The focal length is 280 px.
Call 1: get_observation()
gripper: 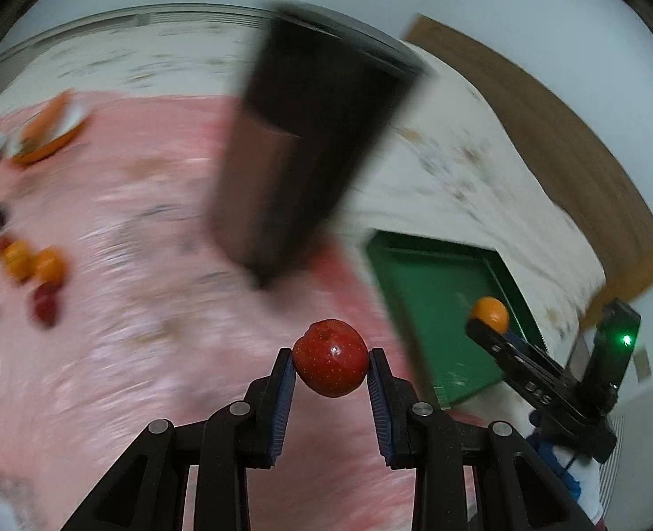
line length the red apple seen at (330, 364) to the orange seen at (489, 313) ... 174 mm
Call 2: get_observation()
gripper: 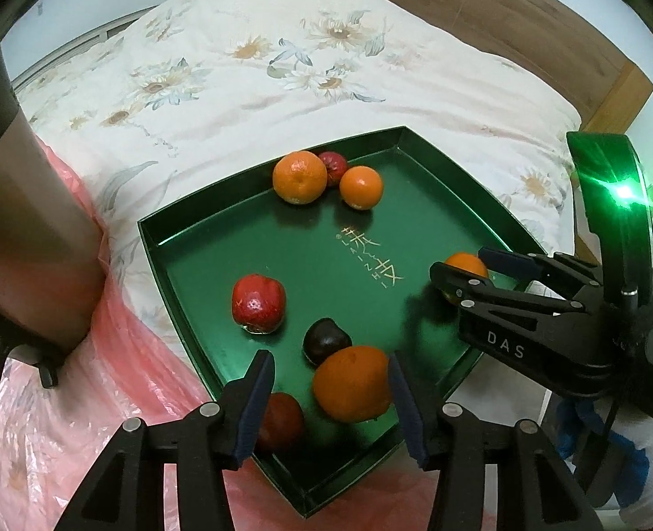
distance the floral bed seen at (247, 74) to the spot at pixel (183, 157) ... 236 mm
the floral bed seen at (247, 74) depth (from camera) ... 359 mm
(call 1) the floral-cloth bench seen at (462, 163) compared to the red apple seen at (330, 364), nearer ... the red apple
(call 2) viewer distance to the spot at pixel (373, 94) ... 367 mm
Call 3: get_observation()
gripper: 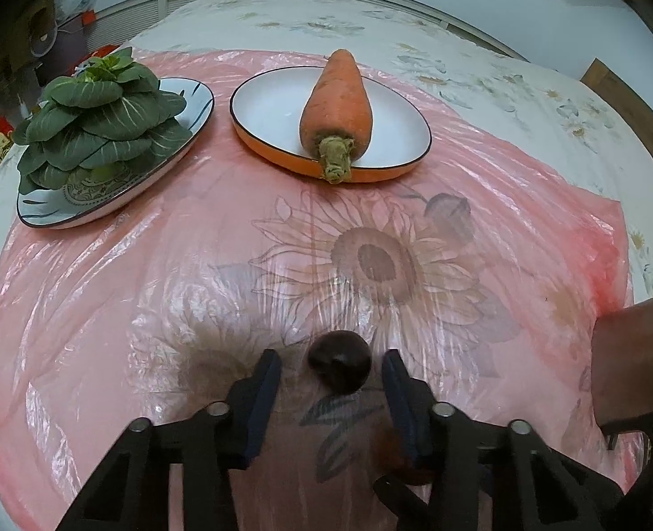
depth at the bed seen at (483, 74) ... 492 mm
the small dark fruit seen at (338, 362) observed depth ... 105 mm
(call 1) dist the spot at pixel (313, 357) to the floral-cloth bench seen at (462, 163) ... 702 mm
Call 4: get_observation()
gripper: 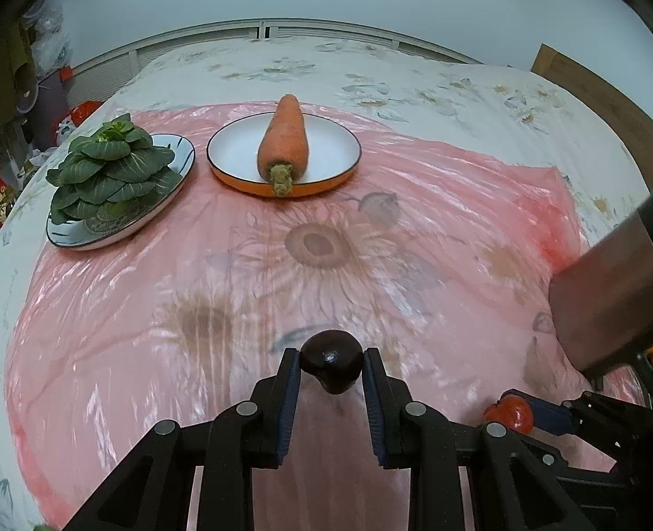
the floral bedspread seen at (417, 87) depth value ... 584 mm
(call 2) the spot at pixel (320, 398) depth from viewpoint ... 127 mm
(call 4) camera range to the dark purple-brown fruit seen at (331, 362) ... 108 mm
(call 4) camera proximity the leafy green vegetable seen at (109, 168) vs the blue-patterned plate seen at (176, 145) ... the leafy green vegetable
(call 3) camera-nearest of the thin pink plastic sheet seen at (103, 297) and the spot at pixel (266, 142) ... the thin pink plastic sheet seen at (103, 297)
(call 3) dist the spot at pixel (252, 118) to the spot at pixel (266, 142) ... 42 mm
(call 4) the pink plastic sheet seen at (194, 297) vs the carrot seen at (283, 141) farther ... the carrot
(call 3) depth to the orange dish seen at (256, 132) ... 176 mm
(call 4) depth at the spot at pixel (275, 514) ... 103 mm
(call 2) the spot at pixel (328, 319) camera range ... 161 mm
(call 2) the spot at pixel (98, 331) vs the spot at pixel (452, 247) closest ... the spot at pixel (98, 331)
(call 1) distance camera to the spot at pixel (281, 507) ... 135 mm
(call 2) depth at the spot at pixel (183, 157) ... 240 mm
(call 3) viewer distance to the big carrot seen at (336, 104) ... 153 mm
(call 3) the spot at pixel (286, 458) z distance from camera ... 96 mm
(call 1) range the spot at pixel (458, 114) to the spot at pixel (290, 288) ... 763 mm
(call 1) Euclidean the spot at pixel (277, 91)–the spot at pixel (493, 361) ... 392 mm
